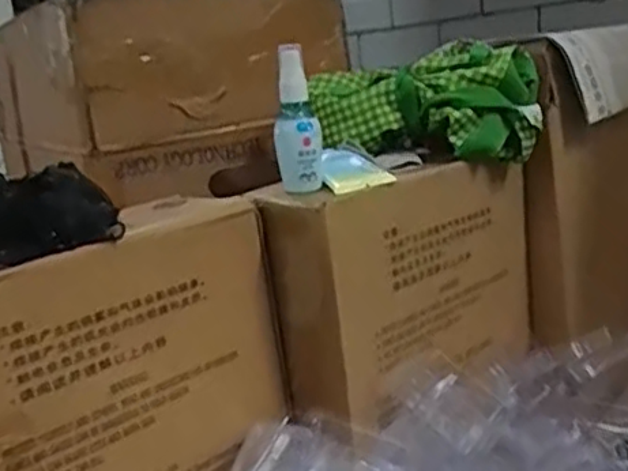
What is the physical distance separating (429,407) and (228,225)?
23.4cm

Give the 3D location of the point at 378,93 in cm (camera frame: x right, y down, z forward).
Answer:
(6.1, -13.6, 75.4)

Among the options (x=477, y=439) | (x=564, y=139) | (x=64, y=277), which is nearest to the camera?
(x=64, y=277)

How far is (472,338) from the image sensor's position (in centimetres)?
75.9

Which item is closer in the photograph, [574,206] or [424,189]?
[424,189]

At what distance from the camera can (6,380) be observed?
51.6cm

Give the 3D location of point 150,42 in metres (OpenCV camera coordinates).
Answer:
(-0.166, -0.196, 0.807)

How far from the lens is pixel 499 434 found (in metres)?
0.67

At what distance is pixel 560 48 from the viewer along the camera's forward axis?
2.445ft

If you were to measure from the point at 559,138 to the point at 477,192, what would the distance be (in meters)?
0.11

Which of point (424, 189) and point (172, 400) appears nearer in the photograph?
point (172, 400)

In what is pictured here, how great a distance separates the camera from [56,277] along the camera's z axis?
53.3 cm

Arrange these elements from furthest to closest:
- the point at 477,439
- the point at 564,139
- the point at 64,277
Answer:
the point at 564,139 → the point at 477,439 → the point at 64,277

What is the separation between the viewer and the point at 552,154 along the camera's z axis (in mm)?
773

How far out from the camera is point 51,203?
0.55 metres

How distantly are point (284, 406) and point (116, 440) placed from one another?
14.8cm

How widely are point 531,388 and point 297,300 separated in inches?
9.07

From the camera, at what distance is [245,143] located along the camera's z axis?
865 mm

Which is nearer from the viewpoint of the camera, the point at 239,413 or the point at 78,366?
the point at 78,366

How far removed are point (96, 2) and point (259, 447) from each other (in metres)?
0.47

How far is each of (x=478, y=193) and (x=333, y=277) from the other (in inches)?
8.17

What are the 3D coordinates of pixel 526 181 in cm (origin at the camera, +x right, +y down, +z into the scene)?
(21.4, -5.4, 78.6)

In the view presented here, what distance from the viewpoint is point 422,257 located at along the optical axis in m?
0.70
